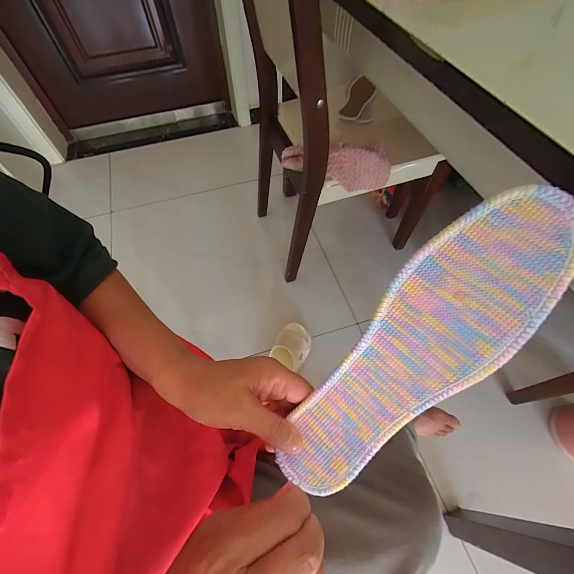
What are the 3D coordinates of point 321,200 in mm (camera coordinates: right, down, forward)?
(90, -224, 755)

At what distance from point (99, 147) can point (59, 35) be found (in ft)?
1.34

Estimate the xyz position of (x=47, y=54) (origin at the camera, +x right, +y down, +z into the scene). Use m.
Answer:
(-1.003, -0.971, 1.190)

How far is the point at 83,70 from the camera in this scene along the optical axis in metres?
1.25

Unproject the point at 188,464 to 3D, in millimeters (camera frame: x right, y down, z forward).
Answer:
(-90, 163, 256)

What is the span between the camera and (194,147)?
140.2 cm

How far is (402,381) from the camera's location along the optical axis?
0.20m

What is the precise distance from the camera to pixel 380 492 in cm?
27.7

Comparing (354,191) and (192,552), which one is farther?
(354,191)

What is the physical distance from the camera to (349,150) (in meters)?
0.68

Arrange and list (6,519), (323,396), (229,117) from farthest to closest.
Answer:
(229,117), (323,396), (6,519)

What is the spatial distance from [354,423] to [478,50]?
88.8 centimetres

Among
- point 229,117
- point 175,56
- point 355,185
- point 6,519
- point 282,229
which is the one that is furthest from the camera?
point 229,117

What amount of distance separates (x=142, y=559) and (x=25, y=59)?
1.78m

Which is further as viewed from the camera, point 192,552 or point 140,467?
point 140,467

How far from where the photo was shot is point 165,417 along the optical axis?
267 mm

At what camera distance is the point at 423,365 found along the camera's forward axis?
191mm

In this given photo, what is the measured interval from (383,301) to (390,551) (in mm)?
226

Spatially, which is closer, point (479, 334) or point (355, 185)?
point (479, 334)

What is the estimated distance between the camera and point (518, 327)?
17.2cm

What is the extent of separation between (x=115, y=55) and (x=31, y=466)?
1572mm

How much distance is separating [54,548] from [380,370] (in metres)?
0.22

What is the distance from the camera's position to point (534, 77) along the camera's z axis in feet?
2.56
